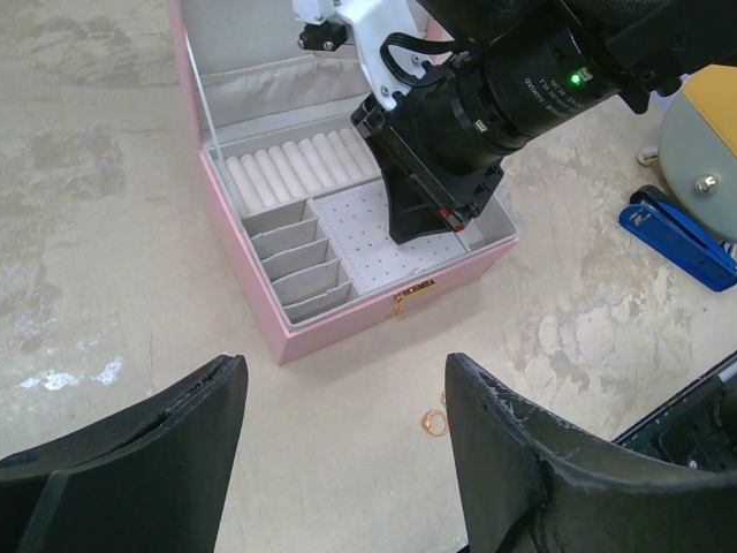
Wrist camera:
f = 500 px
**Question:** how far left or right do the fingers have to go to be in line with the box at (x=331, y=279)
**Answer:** left: 23 mm

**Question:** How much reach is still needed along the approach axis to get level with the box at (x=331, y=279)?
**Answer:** ~187 mm

